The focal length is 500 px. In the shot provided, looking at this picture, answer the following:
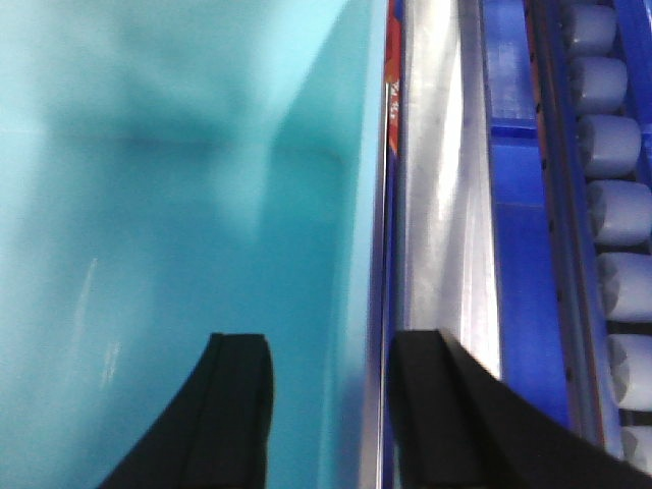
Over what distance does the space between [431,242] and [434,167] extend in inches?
1.51

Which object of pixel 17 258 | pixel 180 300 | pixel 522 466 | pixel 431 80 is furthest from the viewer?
pixel 431 80

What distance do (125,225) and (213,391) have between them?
0.137 metres

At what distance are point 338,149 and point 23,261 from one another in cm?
14.8

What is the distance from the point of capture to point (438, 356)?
10.0 centimetres

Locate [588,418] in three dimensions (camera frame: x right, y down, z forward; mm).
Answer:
(119, 86, 230)

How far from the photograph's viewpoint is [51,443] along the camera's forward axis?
7.62 inches

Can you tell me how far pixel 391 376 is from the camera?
10.6 cm

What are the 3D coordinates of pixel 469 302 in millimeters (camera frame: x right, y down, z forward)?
(60, 31, 213)

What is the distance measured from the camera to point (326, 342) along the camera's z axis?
23.2cm

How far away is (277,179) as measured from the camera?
0.223m

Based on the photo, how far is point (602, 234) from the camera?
24.7 cm

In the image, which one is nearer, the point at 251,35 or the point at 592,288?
the point at 251,35

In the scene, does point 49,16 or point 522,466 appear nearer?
point 522,466

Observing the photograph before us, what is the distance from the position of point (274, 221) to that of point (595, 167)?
0.560ft

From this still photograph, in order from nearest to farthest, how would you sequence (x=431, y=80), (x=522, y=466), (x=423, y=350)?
(x=522, y=466) → (x=423, y=350) → (x=431, y=80)

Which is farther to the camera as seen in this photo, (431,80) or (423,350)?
(431,80)

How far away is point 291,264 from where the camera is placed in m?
0.212

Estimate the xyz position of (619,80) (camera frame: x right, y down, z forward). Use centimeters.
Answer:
(16.3, -8.2, 28.2)

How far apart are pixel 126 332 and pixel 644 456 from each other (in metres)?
0.203

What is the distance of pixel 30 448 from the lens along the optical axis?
19.5 centimetres

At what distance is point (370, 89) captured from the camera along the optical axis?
157 millimetres

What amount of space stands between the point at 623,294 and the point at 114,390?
21.8 centimetres
